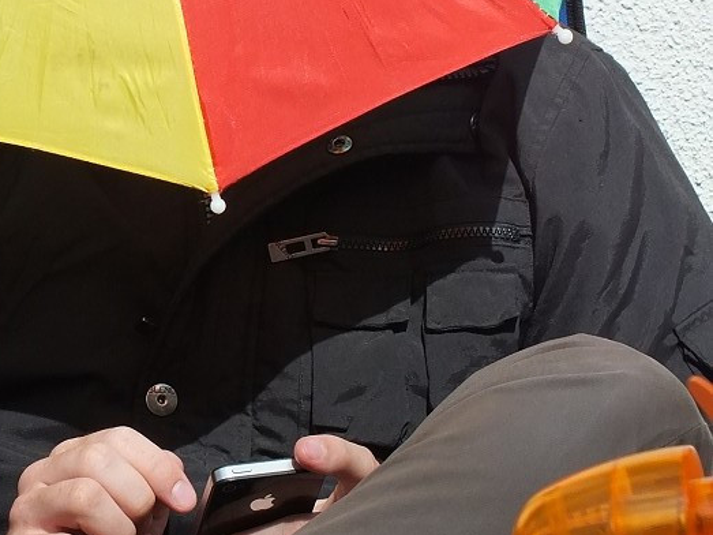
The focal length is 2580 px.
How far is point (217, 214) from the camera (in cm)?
144.2
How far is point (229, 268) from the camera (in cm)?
144.4
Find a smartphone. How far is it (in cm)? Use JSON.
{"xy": [248, 502], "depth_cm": 133.4}
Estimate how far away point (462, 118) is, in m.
1.450
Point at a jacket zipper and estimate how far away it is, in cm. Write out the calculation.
Pixel: (434, 238)
Endpoints: (334, 247), (529, 231)
Span in the image = sqrt((529 - 334)^2 + (247 - 231)^2) = 196 px
Physical span ≈ 10.9 cm
Distance = focal length * physical span / span in the image = 2580 * 10.9 / 196 = 143.5 cm
